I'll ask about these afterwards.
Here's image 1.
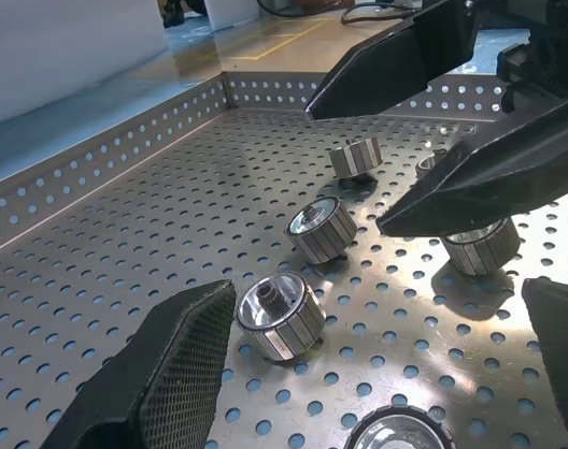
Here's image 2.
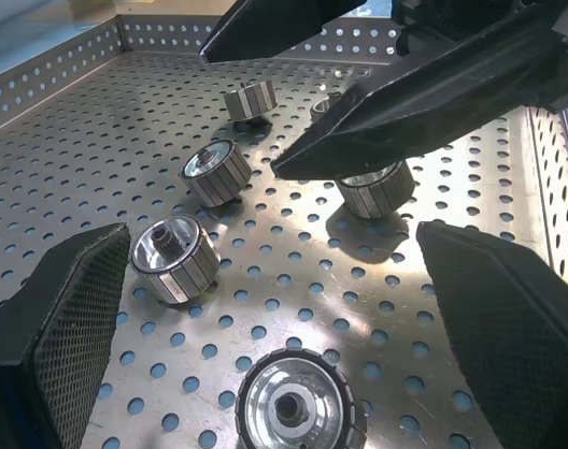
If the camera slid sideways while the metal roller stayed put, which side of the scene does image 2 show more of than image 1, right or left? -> Right
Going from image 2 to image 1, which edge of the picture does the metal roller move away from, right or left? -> Left
